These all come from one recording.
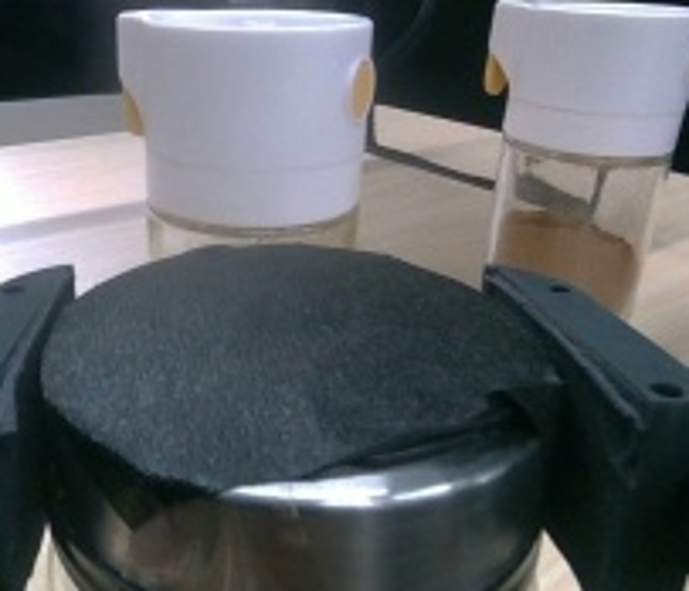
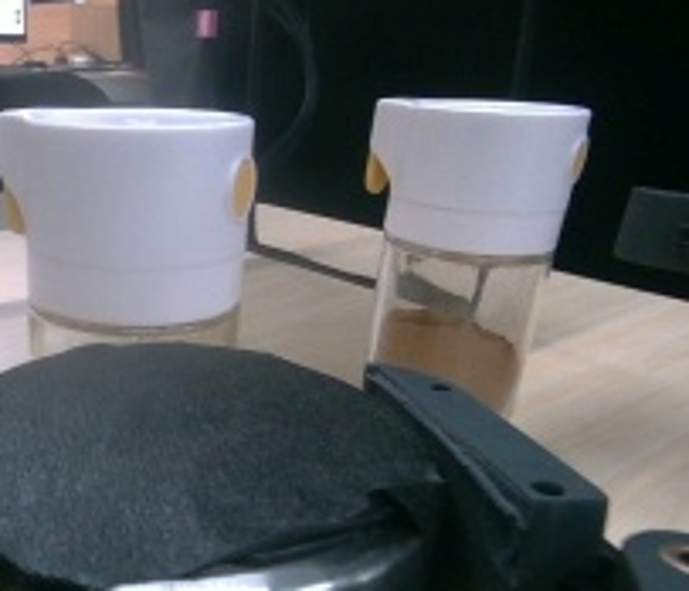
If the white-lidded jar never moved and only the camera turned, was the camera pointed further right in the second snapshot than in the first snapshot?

Yes.

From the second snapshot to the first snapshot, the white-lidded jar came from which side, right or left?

Left.

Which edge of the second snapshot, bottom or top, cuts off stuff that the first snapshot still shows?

Bottom.

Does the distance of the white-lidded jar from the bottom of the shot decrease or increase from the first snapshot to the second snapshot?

Decrease.

